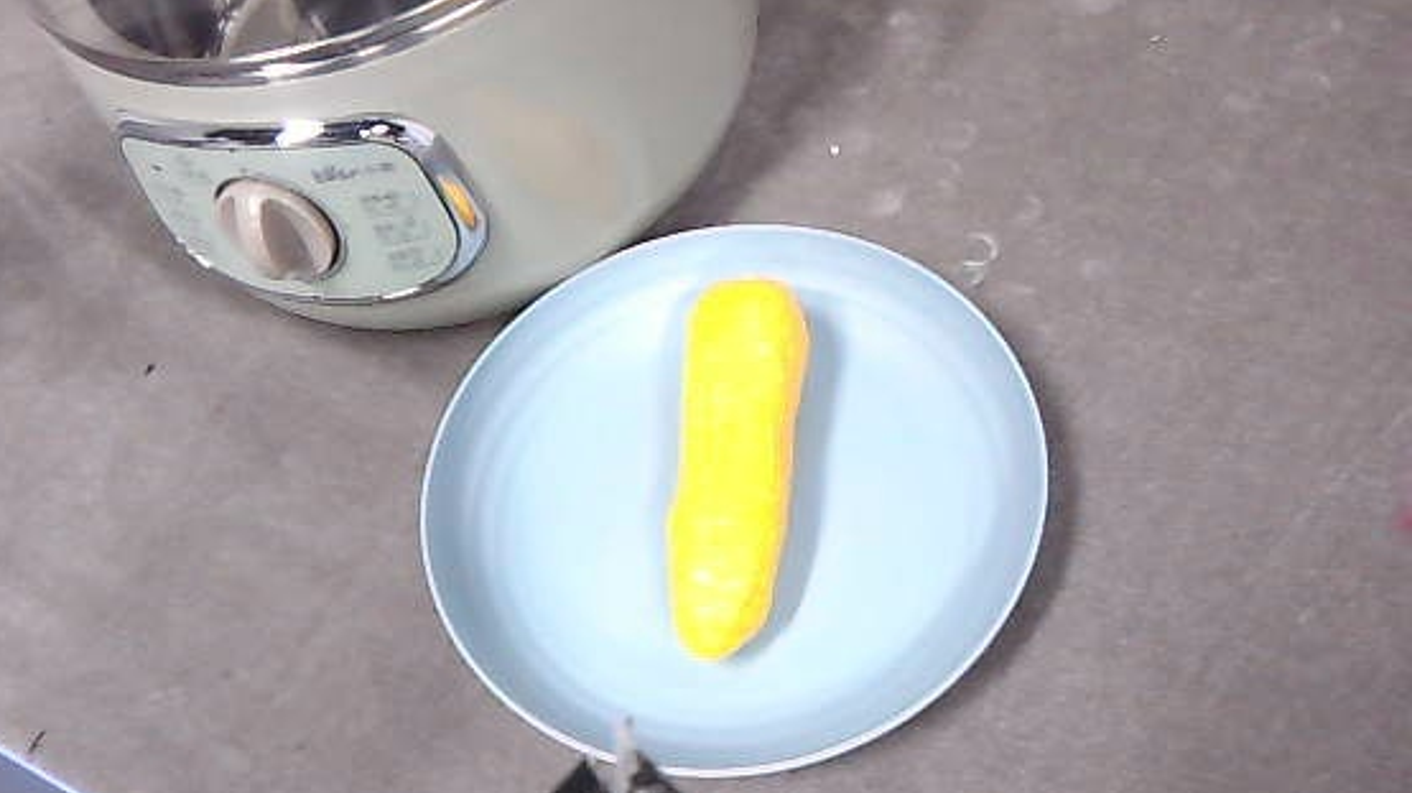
Q: Which has the shorter real-world length, the yellow corn or the light-blue plate @ x=929, y=490?
A. the yellow corn B. the light-blue plate
A: A.
Q: Would a person carrying the sage-green steamer over to the light-blue plate @ x=929, y=490 have to move it toward the right or the left side of the photo?
A. right B. left
A: A.
